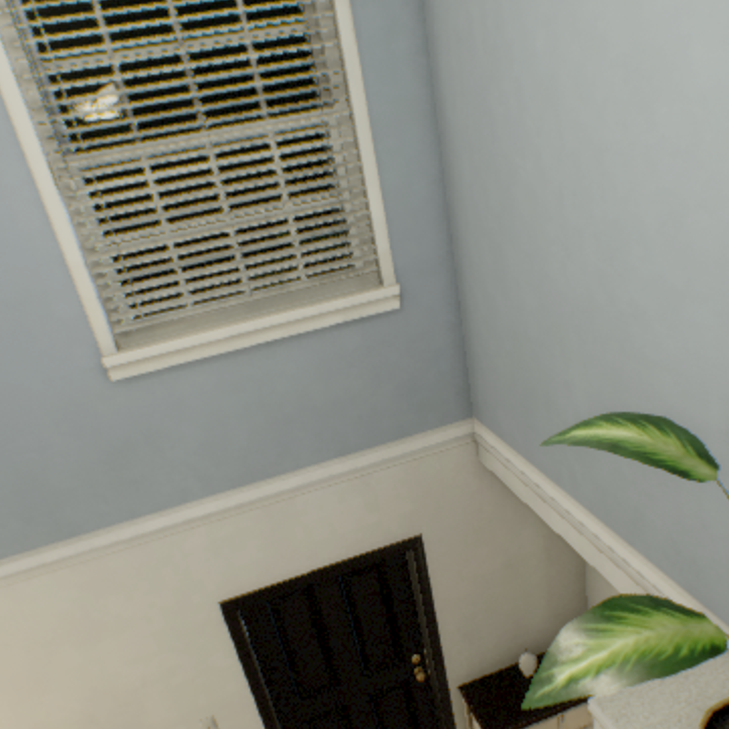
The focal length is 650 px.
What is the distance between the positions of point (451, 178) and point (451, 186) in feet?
0.11

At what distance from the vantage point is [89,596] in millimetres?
3028

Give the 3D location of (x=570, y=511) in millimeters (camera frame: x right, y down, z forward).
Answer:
(837, 603, 2527)

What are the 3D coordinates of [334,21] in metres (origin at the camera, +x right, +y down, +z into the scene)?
(-0.11, -1.32, 2.73)

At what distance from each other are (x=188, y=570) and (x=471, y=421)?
1617 millimetres

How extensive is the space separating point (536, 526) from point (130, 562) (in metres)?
2.22

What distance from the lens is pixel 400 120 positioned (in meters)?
2.85

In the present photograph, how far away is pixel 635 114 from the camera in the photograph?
5.55 ft

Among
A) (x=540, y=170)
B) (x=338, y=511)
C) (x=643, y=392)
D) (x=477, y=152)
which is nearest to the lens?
(x=643, y=392)

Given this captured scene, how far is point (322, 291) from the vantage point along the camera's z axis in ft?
9.87

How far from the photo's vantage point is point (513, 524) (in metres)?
3.61

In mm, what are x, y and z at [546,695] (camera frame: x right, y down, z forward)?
(308, 559, 1016)

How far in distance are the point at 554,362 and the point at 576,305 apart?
30 centimetres

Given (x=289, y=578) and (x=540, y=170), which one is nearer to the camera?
(x=540, y=170)

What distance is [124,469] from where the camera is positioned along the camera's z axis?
292cm

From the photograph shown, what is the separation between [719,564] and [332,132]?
221 centimetres

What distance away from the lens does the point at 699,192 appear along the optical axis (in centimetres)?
153

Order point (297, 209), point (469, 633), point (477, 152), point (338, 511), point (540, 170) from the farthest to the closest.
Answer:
point (469, 633) → point (338, 511) → point (297, 209) → point (477, 152) → point (540, 170)

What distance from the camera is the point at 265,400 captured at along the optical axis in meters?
3.01

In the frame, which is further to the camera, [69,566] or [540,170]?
[69,566]

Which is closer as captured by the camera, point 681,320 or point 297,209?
point 681,320

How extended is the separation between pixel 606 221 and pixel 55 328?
211cm

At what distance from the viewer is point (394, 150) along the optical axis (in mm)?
2876
